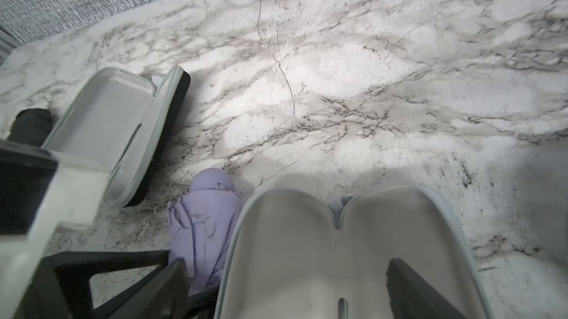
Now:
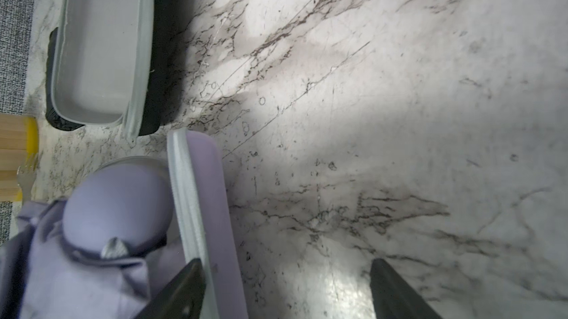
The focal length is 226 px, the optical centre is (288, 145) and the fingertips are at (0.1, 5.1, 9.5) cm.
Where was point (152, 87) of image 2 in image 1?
[148, 171]
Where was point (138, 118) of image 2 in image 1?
[131, 193]
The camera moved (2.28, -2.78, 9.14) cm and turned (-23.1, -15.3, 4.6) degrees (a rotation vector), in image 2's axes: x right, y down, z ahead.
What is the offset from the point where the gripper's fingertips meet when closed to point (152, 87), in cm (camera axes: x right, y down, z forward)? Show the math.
Same point in image 1: (148, 171)
Lens distortion: small
Without the rotation = (148, 171) rotated by (23.1, 15.3, -4.6) degrees = (218, 88)
Disparity in x = 218 - 152 = 66 px
Pixels from centre = 218 - 288 = -70 px
Depth = (focal length × move right - pixels from centre × move ahead) / disparity = (226 × 2.28 - (-70) × 9.14) / 66 = (515.28 - (-639.8)) / 66 = 1155.08 / 66 = 17.5 cm
Right of the camera ≈ -10.5 cm
Down from the camera ≈ -4.2 cm
Offset = (right, down, depth) - fingertips = (-10.5, -4.2, 17.5) - (0.1, 5.1, 9.5) = (-10.6, -9.3, 8.0) cm
Between the fingers? no
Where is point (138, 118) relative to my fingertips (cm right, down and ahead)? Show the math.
Same point in image 1: (131, 193)
Lens distortion: small
Without the rotation = (131, 193) rotated by (23.1, 15.3, -4.6) degrees = (210, 109)
Disparity in x = 210 - 138 = 72 px
Pixels from centre = 210 - 288 = -78 px
Depth = (focal length × move right - pixels from centre × move ahead) / disparity = (226 × 2.28 - (-78) × 9.14) / 72 = (515.28 - (-712.92)) / 72 = 1228.2 / 72 = 17.1 cm
Right of the camera ≈ -11.3 cm
Down from the camera ≈ -1.9 cm
Offset = (right, down, depth) - fingertips = (-11.3, -1.9, 17.1) - (0.1, 5.1, 9.5) = (-11.4, -7.0, 7.6) cm
Between the fingers? no
